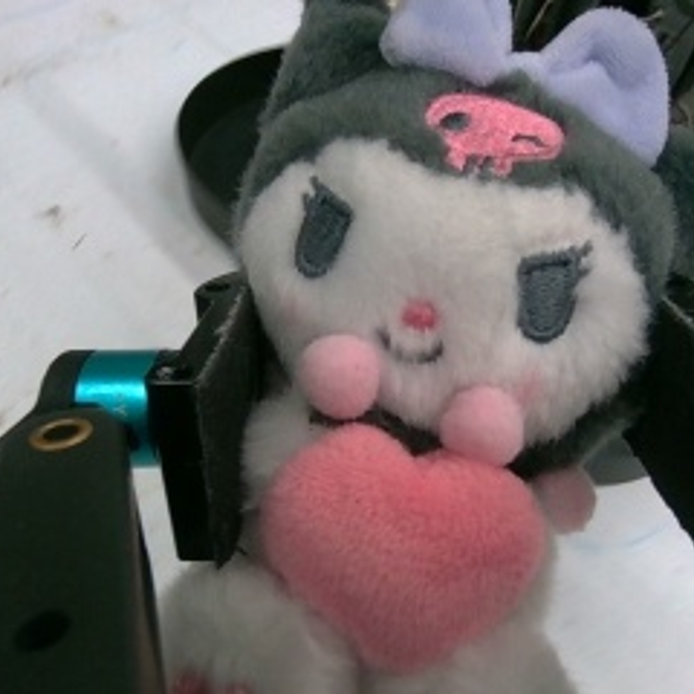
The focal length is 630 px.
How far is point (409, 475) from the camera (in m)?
0.083
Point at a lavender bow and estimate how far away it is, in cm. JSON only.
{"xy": [600, 67], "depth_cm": 9.8}
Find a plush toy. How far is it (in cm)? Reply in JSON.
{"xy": [481, 203], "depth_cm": 8.6}
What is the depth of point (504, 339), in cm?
8.8
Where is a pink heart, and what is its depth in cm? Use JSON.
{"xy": [400, 533], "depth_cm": 7.8}
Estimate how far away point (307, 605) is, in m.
0.082
